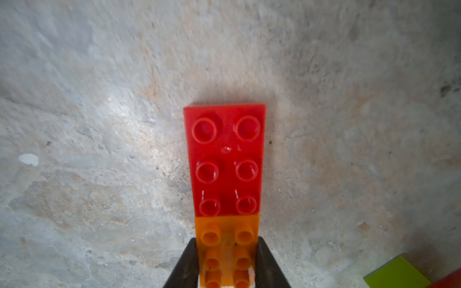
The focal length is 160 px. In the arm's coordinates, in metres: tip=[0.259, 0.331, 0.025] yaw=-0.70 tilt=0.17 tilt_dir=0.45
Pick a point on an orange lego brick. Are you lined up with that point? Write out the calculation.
Orange lego brick: pixel (226, 234)
Spot straight below the gripper: (225, 244)
Offset right in the image ≈ 0.000 m
Offset up in the image ≈ 0.016 m
Image right, in the arm's axes = (cos(yaw), sin(yaw)) = (cos(-0.70), sin(-0.70)) = (0.765, -0.644)
Image up, in the arm's axes = (-sin(yaw), cos(yaw)) = (0.644, 0.765)
Move = offset right * image right + offset up * image up = 0.000 * (0.765, -0.644) + 0.016 * (0.644, 0.765) = (0.010, 0.012) m
New position = tip + move = (0.259, 0.331) + (0.010, 0.012) = (0.269, 0.343) m
Distance to move = sqrt(0.010^2 + 0.012^2) = 0.016 m
Lined up (within 0.02 m)? 0.016 < 0.02, so yes
